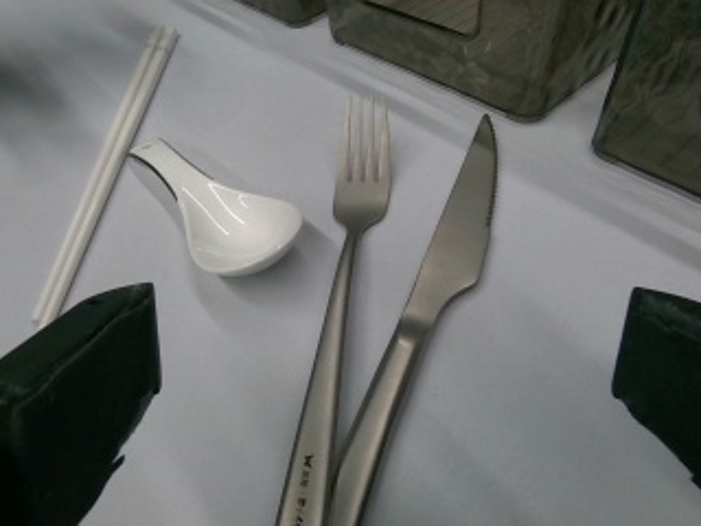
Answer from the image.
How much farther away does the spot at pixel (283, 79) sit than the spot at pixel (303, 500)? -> How much farther the spot at pixel (283, 79) is than the spot at pixel (303, 500) from the camera: 14.6 cm.
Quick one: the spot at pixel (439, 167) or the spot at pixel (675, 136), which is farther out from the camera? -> Between the spot at pixel (675, 136) and the spot at pixel (439, 167), the one lying at greater depth is the spot at pixel (439, 167).
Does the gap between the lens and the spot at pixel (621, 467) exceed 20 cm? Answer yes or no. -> No.
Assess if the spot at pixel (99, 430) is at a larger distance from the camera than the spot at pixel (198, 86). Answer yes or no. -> No.
